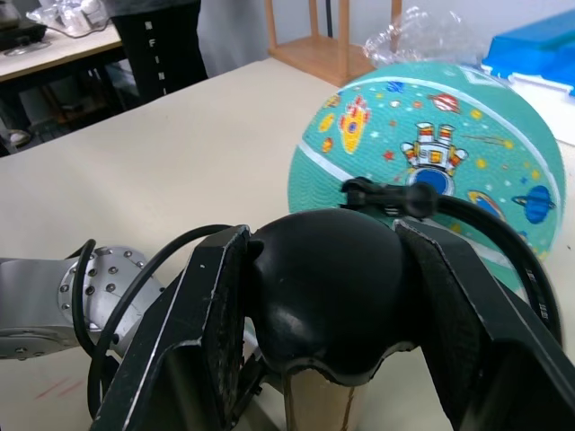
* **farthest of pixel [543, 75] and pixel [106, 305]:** pixel [543, 75]
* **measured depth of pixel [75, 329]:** 7.9 inches
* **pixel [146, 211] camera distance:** 16.7 inches
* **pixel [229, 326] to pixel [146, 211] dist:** 15.2 inches
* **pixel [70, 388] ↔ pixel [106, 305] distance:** 3.9 inches
